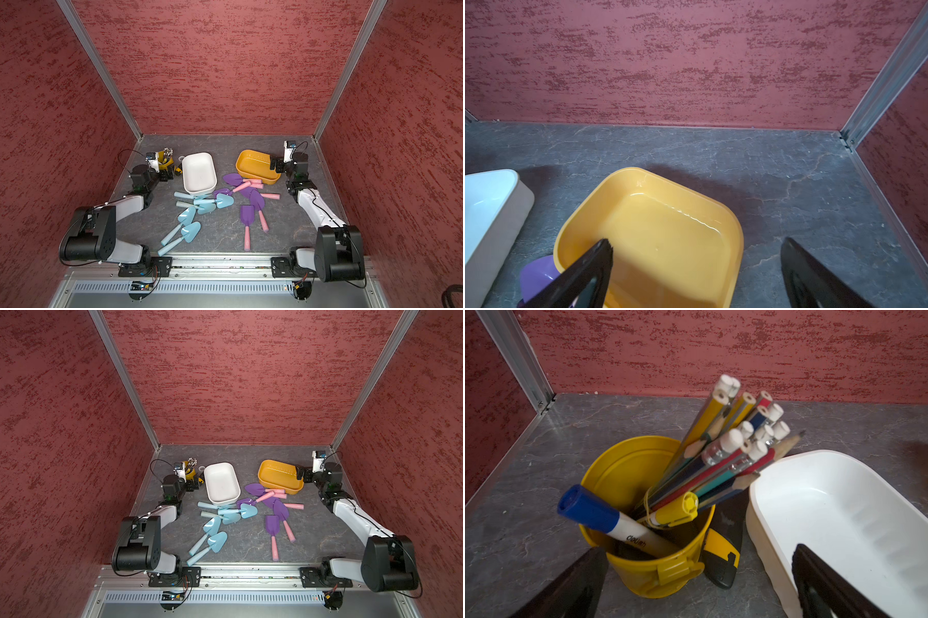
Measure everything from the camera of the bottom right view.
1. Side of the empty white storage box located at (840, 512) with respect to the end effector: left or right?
right
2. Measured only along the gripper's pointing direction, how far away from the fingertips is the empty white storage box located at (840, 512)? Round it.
5 inches
